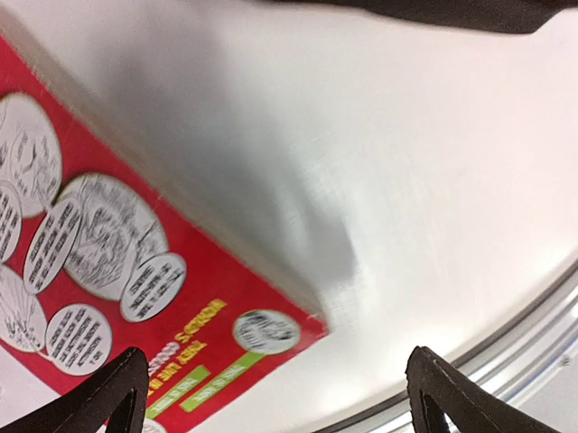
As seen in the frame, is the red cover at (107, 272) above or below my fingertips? above
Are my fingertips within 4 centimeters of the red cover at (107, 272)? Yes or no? no
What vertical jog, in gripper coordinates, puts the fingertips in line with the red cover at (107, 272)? 2.7 centimeters up
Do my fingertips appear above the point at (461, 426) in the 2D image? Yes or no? yes
